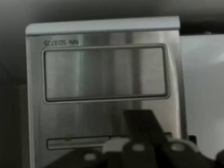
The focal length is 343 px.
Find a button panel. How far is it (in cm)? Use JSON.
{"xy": [78, 116], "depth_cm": 18.4}
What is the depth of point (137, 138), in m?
0.134
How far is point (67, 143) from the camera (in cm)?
18.2
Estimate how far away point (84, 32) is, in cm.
18.9
